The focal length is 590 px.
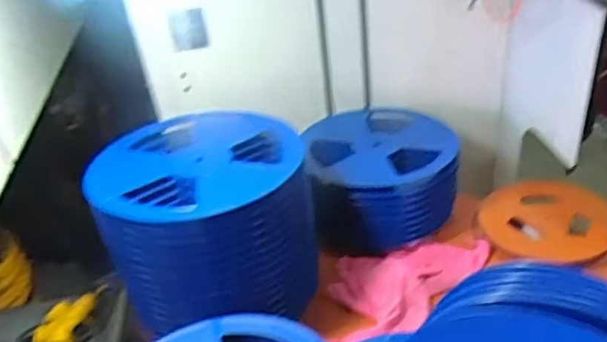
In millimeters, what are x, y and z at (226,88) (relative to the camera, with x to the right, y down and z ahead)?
(-175, -192, 1499)

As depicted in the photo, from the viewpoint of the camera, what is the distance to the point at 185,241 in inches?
33.52

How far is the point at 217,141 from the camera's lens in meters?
1.047

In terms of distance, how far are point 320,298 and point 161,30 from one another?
2.099 feet

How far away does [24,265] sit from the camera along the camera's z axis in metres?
1.611

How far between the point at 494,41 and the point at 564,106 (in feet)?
0.766

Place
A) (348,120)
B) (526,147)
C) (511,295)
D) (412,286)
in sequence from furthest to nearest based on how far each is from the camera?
(526,147)
(348,120)
(412,286)
(511,295)

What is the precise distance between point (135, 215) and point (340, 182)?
38.7cm

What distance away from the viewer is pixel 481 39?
141.2 centimetres

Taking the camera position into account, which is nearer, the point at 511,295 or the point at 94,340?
the point at 511,295

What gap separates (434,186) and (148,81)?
69.2 centimetres

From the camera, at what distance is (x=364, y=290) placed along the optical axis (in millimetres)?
1062

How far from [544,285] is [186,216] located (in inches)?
22.61

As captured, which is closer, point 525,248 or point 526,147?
point 525,248

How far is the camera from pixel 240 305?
0.941m

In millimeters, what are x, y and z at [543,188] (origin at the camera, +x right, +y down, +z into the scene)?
(531, 36, 1235)

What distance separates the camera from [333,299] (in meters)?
1.042

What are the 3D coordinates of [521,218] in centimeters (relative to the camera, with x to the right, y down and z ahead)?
(46.4, 9.9, 118.4)

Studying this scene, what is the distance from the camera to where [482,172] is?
147.2cm

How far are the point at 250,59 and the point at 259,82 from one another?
113 millimetres

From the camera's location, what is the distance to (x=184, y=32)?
1.311 meters

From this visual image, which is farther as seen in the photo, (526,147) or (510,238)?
(526,147)

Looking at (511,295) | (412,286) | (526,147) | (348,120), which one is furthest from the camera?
(526,147)
